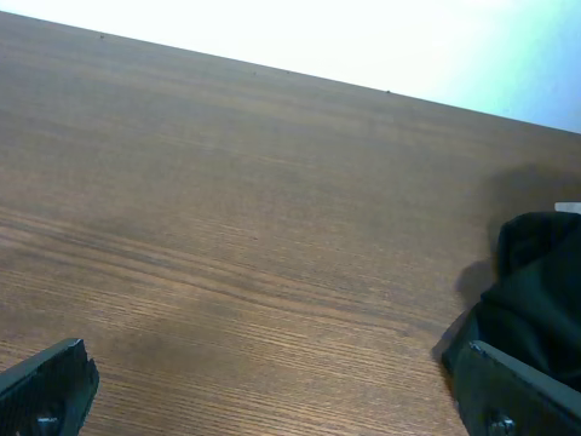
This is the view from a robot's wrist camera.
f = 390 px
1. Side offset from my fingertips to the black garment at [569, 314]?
18.9 cm right
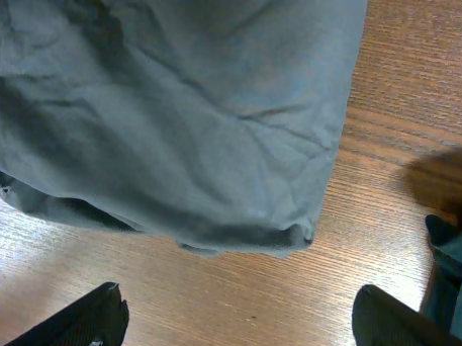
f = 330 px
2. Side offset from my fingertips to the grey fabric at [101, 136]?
9.5 cm left
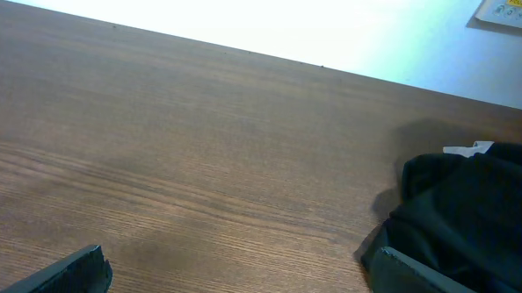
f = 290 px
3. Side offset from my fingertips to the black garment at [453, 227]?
18.8 cm right
